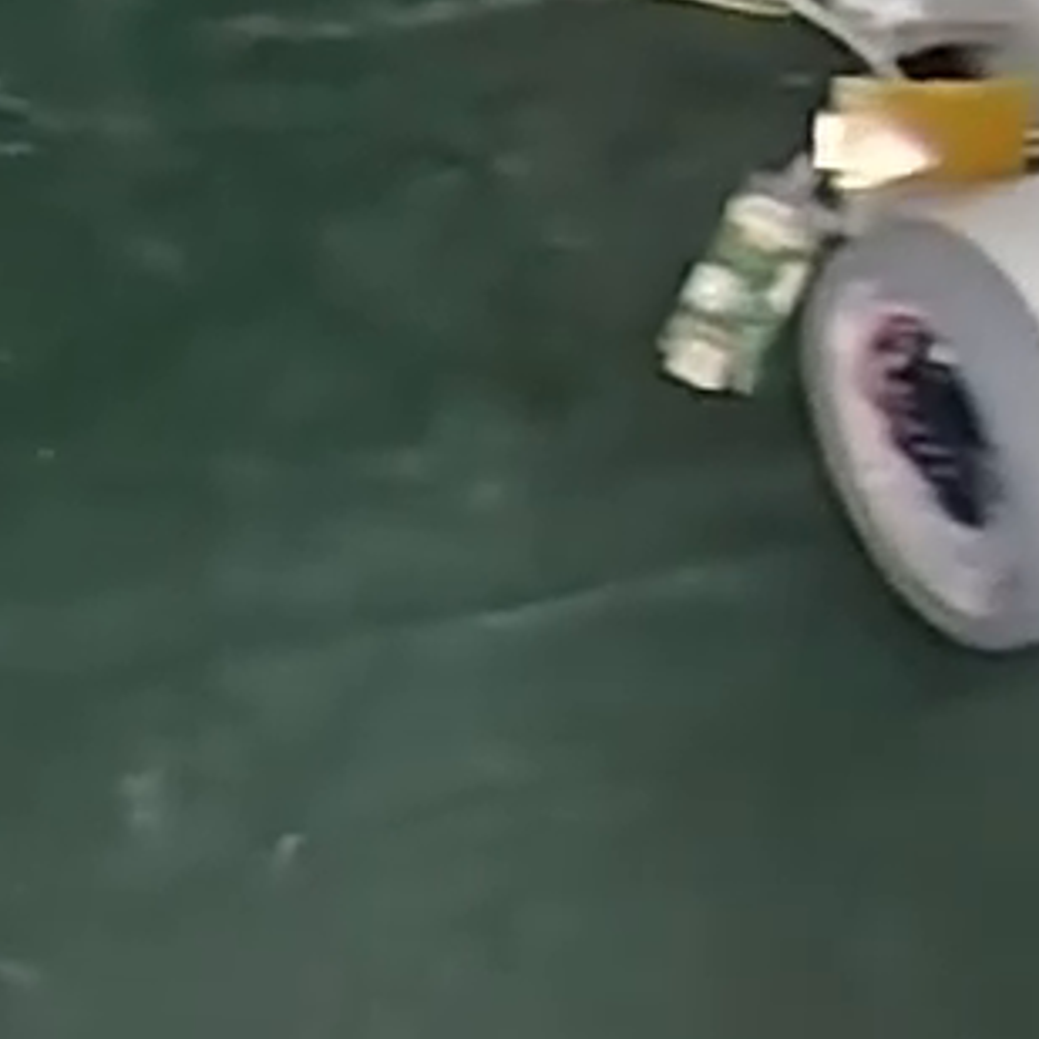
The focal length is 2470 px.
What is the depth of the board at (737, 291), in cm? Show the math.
Edge pixels: (808, 158), (689, 391)
Actual size ~ 3.9 cm
Apparent size = sqrt((808 - 689)**2 + (391 - 158)**2) = 262 px
Distance from the camera = focal length * actual size / apparent size = 2470 * 3.9 / 262 = 36.8 cm
